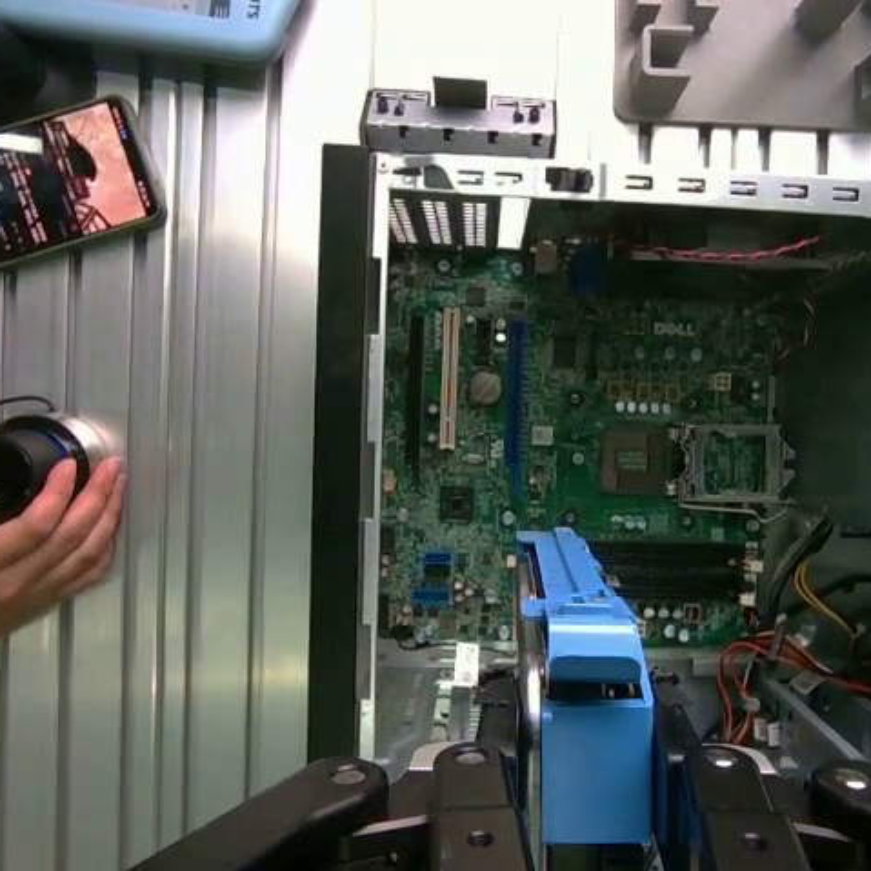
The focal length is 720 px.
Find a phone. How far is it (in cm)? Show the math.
Location: (48, 182)
Opposite edges: (20, 121), (57, 248)
Size in pixels = √((57 − 20)² + (248 − 121)²) = 132 px
Real size ≈ 8.0 cm
Distance = focal length × real size / size in pixels = 720 × 8.0 / 132 = 43.6 cm
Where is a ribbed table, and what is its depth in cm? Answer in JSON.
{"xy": [220, 457], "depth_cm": 46.0}
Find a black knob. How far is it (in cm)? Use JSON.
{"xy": [10, 468], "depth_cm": 40.5}
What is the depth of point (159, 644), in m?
0.462
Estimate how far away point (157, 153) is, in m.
0.452
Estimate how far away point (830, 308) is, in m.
0.397
